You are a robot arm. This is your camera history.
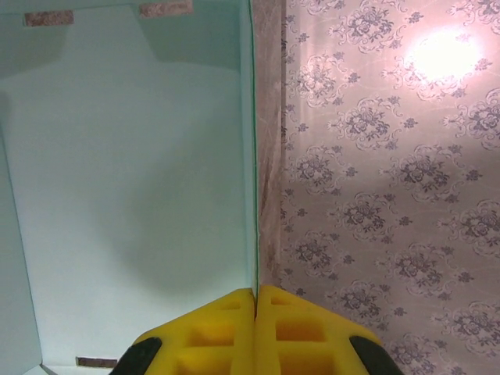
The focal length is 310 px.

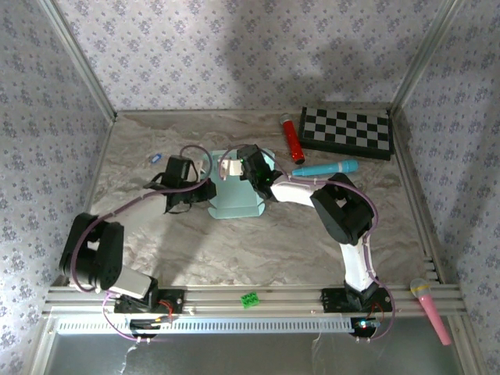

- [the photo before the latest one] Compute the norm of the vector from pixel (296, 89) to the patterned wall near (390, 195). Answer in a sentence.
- From pixel (296, 89) to the patterned wall near (390, 195) it is 18.2 centimeters.
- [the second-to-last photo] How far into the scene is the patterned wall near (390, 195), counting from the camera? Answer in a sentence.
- The z-distance from the camera to the patterned wall near (390, 195) is 36.9 centimeters.
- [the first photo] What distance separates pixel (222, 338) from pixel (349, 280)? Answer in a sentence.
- In the real scene, pixel (222, 338) and pixel (349, 280) are separated by 36.7 centimeters, point to point.
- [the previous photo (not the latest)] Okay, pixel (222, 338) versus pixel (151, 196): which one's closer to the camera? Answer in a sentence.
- When pixel (222, 338) and pixel (151, 196) are compared by distance to the camera, the closer is pixel (222, 338).
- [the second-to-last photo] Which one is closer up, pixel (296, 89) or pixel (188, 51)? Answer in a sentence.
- Comparing pixel (296, 89) with pixel (188, 51), the nearer to the camera is pixel (188, 51).
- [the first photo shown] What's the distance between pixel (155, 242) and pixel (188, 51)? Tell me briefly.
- Pixel (155, 242) and pixel (188, 51) are 7.2 centimeters apart.
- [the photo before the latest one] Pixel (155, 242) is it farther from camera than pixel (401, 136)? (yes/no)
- No.
